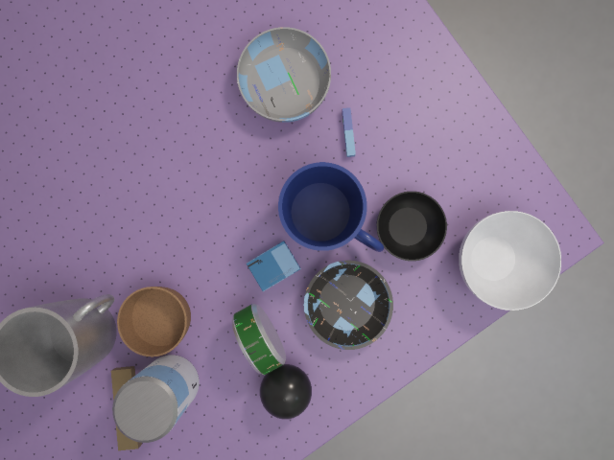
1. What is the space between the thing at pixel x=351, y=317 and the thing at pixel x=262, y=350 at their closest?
4 cm
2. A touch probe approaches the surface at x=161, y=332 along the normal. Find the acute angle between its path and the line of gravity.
0 degrees
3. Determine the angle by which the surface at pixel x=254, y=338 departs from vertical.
79 degrees
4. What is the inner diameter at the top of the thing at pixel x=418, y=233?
9 cm
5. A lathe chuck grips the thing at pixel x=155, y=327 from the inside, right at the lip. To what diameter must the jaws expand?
8 cm
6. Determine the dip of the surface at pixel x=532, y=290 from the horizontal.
69 degrees
